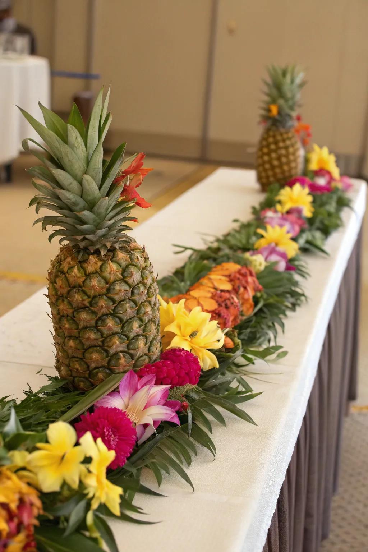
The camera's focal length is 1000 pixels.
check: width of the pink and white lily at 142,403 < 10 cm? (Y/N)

Y

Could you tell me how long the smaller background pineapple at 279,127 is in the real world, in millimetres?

305 mm

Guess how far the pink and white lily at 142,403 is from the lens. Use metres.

1.071 m

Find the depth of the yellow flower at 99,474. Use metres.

0.922 m

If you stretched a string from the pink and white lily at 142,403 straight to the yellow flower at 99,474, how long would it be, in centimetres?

16.0 cm

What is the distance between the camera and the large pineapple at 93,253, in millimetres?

1107 mm

